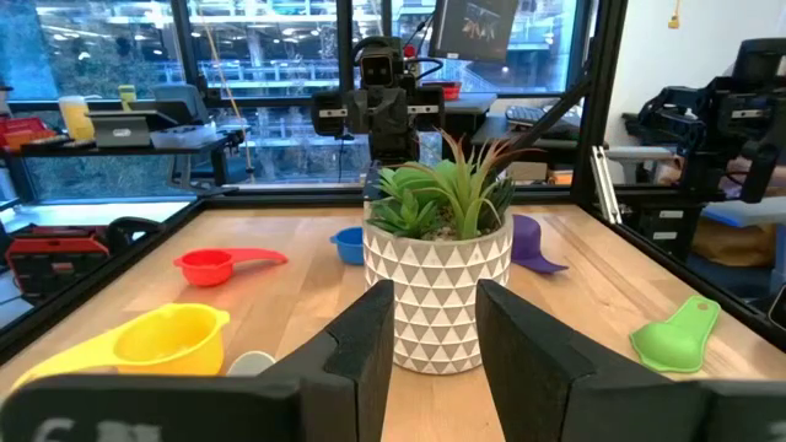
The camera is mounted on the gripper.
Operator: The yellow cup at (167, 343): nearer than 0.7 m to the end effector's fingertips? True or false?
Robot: true
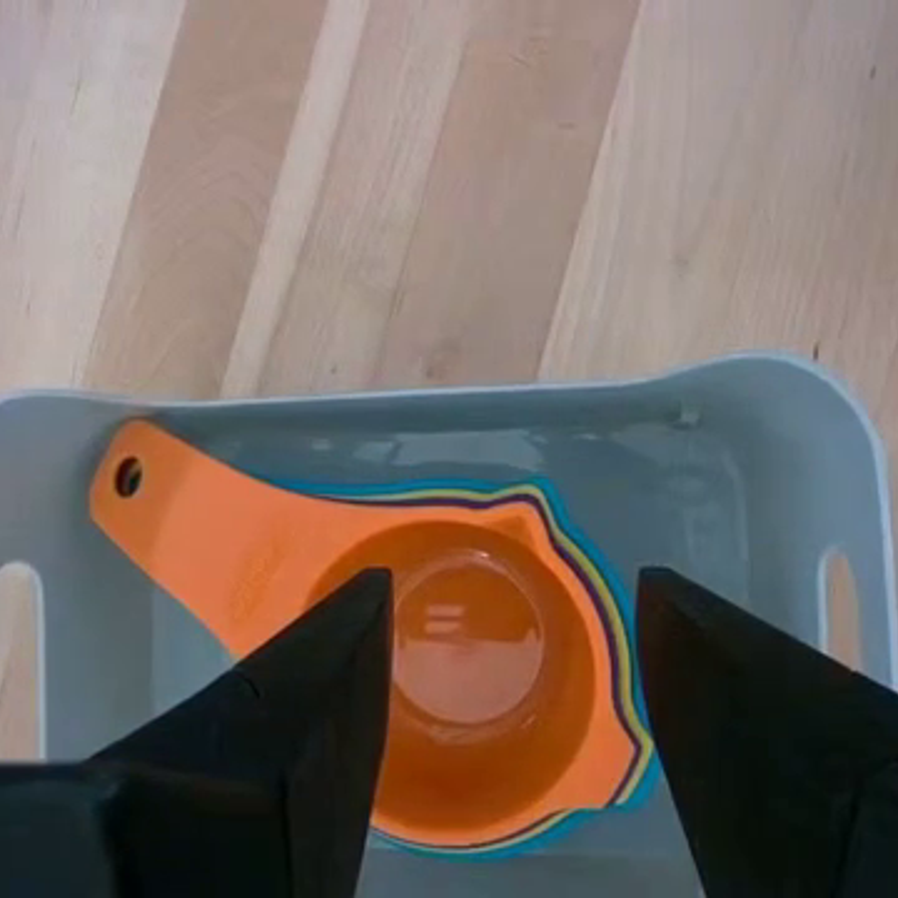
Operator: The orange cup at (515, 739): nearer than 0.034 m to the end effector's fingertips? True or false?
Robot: false
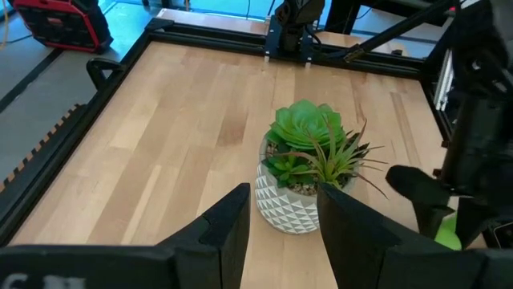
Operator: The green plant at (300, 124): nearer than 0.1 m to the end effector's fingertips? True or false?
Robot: false
